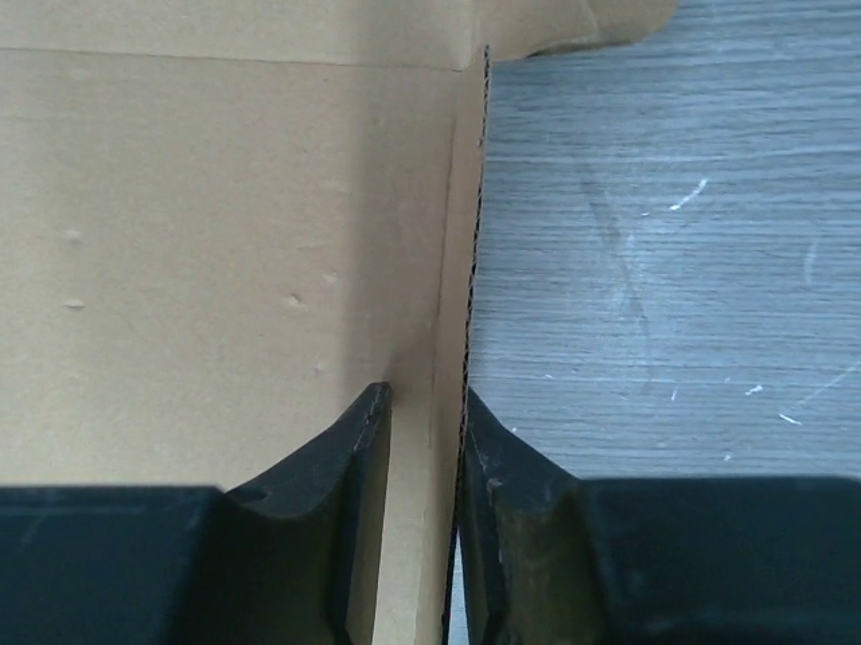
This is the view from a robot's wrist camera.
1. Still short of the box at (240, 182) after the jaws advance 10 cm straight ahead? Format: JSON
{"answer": false}
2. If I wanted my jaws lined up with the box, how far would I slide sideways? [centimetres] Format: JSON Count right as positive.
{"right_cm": -5.5}
